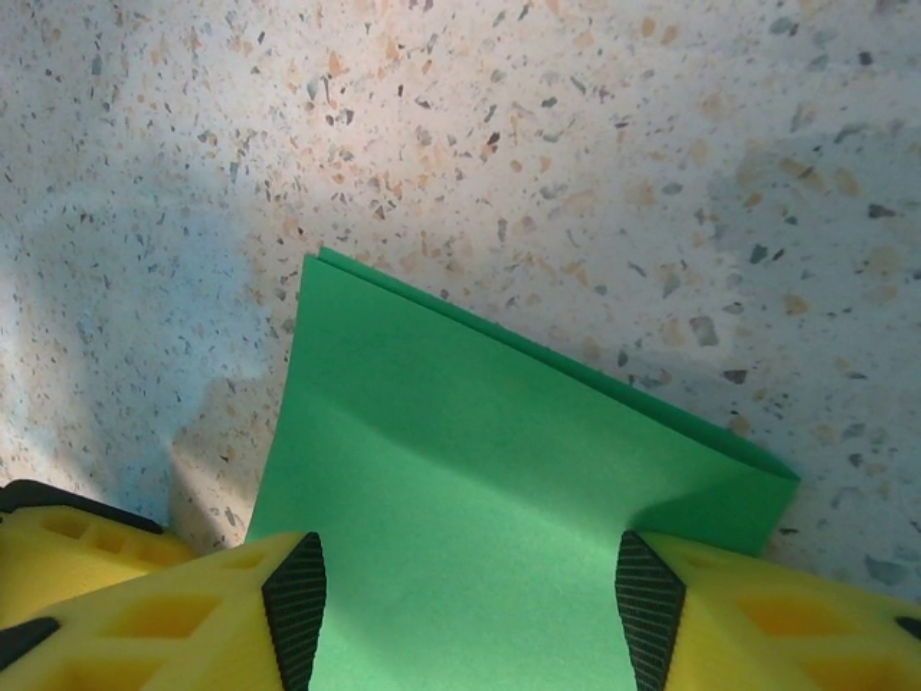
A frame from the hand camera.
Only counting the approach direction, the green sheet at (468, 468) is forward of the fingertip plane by 1.5 centimetres.
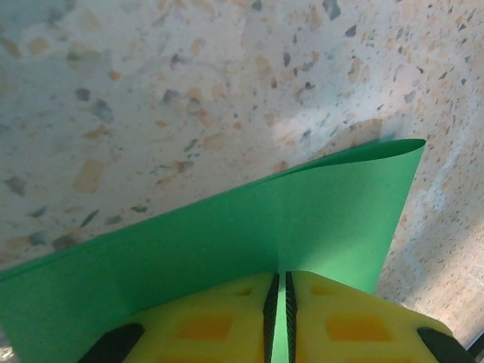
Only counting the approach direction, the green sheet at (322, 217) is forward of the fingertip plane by 0.6 centimetres.
